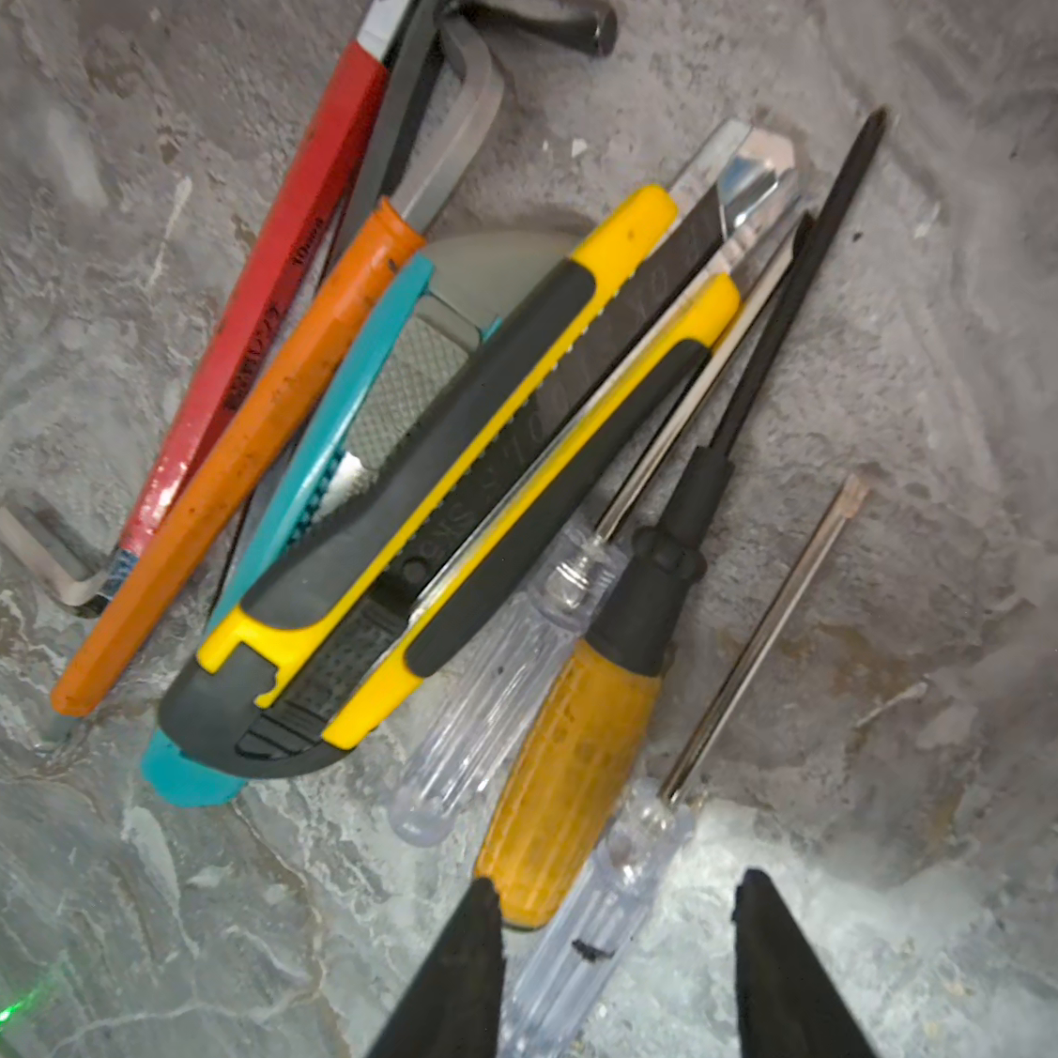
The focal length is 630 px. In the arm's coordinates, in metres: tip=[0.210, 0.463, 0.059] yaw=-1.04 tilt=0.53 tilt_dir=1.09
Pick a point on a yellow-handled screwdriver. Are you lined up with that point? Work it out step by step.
Yellow-handled screwdriver: at (578, 761)
Going straight down, the gripper lands at: (660, 796)
Offset right in the picture ≈ -0.011 m
Offset up in the picture ≈ 0.012 m
Picture right, in the arm's axes = (cos(yaw), sin(yaw)) = (cos(-1.04), sin(-1.04)) = (0.506, -0.862)
Picture up, in the arm's axes = (-sin(yaw), cos(yaw)) = (0.862, 0.506)
Move = offset right * picture right + offset up * picture up = -0.011 * (0.506, -0.862) + 0.012 * (0.862, 0.506) = (0.005, 0.016) m
New position = tip + move = (0.210, 0.463) + (0.005, 0.016) = (0.215, 0.479) m
Length of the move = sqrt(0.005^2 + 0.016^2) = 0.017 m
Lined up (within 0.02 m)? 0.017 < 0.02, so yes
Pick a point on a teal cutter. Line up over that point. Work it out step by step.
Teal cutter: at (334, 419)
Going straight down, the gripper lands at: (660, 796)
Offset right in the picture ≈ -0.061 m
Offset up in the picture ≈ 0.075 m
Picture right, in the arm's axes = (cos(yaw), sin(yaw)) = (cos(-1.04), sin(-1.04)) = (0.506, -0.862)
Picture up, in the arm's axes = (-sin(yaw), cos(yaw)) = (0.862, 0.506)
Move = offset right * picture right + offset up * picture up = -0.061 * (0.506, -0.862) + 0.075 * (0.862, 0.506) = (0.034, 0.091) m
New position = tip + move = (0.210, 0.463) + (0.034, 0.091) = (0.244, 0.554) m
Length of the move = sqrt(0.034^2 + 0.091^2) = 0.097 m
Lined up before moving (within 0.02 m)? 0.097 >= 0.02, so no
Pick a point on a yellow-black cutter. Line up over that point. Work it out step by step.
Yellow-black cutter: at (470, 489)
Going straight down, the gripper lands at: (660, 796)
Offset right in the picture ≈ -0.034 m
Offset up in the picture ≈ 0.062 m
Picture right, in the arm's axes = (cos(yaw), sin(yaw)) = (cos(-1.04), sin(-1.04)) = (0.506, -0.862)
Picture up, in the arm's axes = (-sin(yaw), cos(yaw)) = (0.862, 0.506)
Move = offset right * picture right + offset up * picture up = -0.034 * (0.506, -0.862) + 0.062 * (0.862, 0.506) = (0.036, 0.061) m
New position = tip + move = (0.210, 0.463) + (0.036, 0.061) = (0.246, 0.524) m
Length of the move = sqrt(0.036^2 + 0.061^2) = 0.071 m
Lined up before moving (within 0.02 m)? 0.071 >= 0.02, so no
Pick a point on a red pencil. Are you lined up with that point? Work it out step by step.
Red pencil: at (257, 264)
Going straight down, the gripper lands at: (660, 796)
Offset right in the picture ≈ -0.093 m
Offset up in the picture ≈ 0.114 m
Picture right, in the arm's axes = (cos(yaw), sin(yaw)) = (cos(-1.04), sin(-1.04)) = (0.506, -0.862)
Picture up, in the arm's axes = (-sin(yaw), cos(yaw)) = (0.862, 0.506)
Move = offset right * picture right + offset up * picture up = -0.093 * (0.506, -0.862) + 0.114 * (0.862, 0.506) = (0.051, 0.138) m
New position = tip + move = (0.210, 0.463) + (0.051, 0.138) = (0.261, 0.601) m
Length of the move = sqrt(0.051^2 + 0.138^2) = 0.147 m
Lined up (within 0.02 m)? 0.147 >= 0.02, so no
